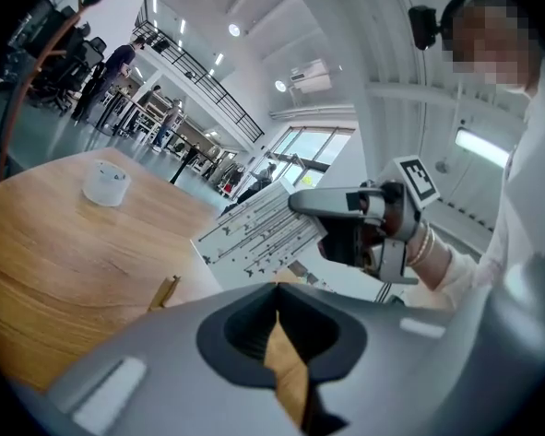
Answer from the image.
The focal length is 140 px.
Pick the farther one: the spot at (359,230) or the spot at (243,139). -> spot at (243,139)
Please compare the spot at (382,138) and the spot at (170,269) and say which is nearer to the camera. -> spot at (170,269)
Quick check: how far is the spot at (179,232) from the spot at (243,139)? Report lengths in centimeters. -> 614.8
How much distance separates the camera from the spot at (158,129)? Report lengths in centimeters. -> 311.9
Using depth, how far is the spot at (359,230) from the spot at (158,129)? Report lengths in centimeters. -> 543.9
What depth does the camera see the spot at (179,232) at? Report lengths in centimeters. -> 35.1
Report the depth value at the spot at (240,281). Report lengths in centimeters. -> 14.6
